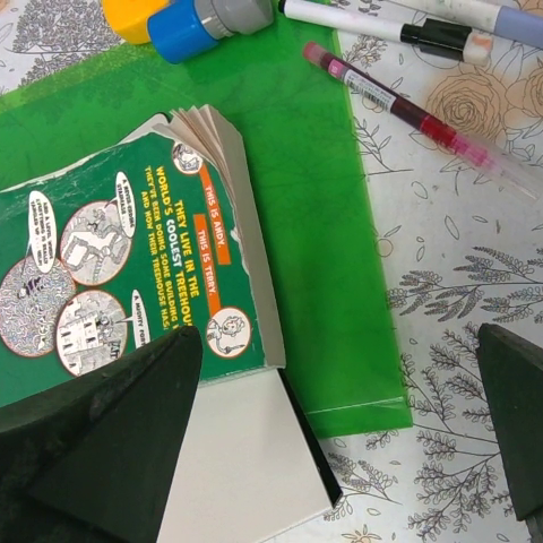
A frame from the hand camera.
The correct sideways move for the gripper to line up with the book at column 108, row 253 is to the left.
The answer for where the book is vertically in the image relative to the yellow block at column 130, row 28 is down.
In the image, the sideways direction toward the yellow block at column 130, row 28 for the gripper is left.
